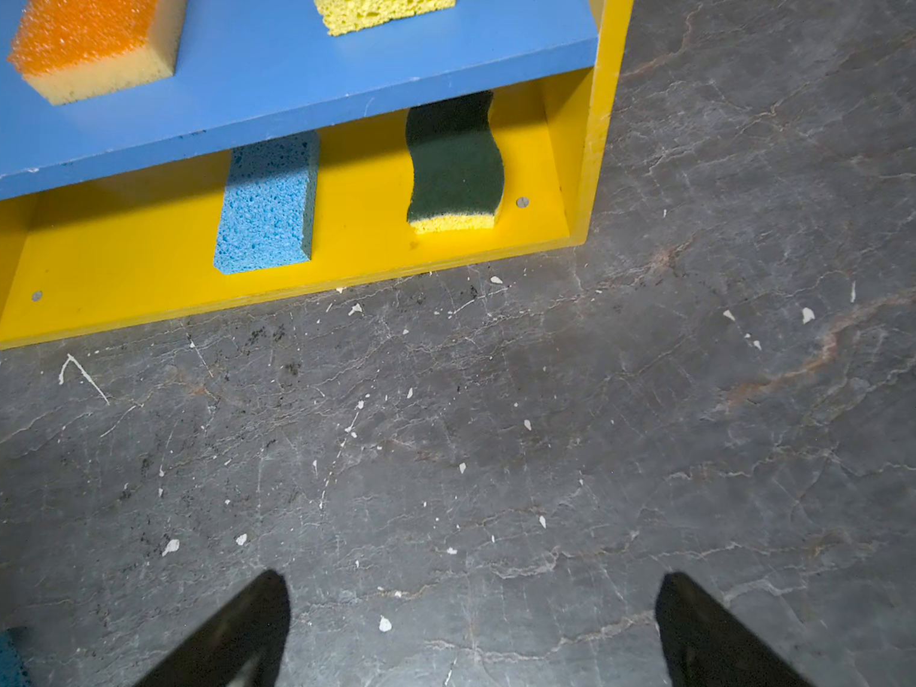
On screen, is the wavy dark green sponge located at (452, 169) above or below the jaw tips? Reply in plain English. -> The wavy dark green sponge located at (452, 169) appears above the jaw tips in the photo.
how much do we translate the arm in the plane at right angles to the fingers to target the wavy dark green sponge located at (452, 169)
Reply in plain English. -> 1.2 cm to the left and 7.1 cm up, roughly.
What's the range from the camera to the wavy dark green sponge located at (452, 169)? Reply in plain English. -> 29.7 cm.
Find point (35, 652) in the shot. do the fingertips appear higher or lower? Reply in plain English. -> The fingertips are higher in the shot.
